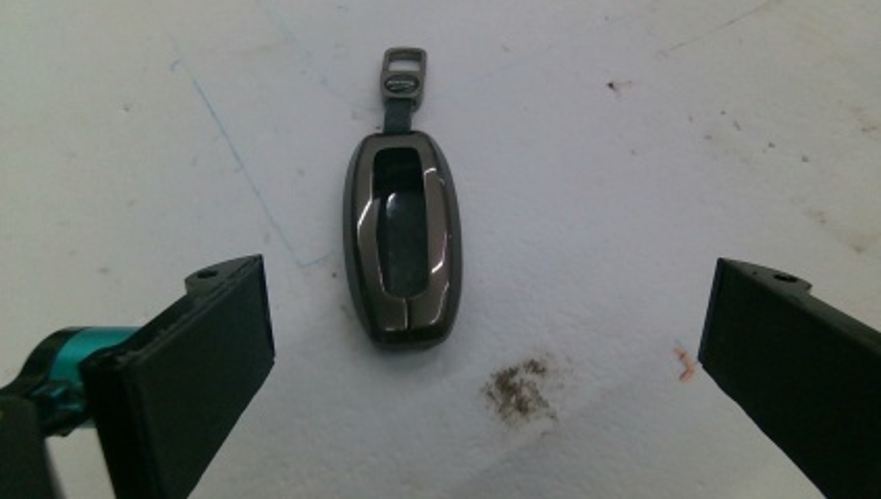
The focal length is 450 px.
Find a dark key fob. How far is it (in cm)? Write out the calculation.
Pixel: (402, 233)
Edges: (345, 198), (456, 198)
Size in pixels = 456 − 345 = 111 px
Real size ≈ 4.0 cm
Distance = focal length × real size ÷ size in pixels = 450 × 4.0 ÷ 111 = 16.2 cm
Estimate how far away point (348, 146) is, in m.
0.198
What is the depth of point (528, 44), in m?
0.239
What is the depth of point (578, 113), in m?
0.211
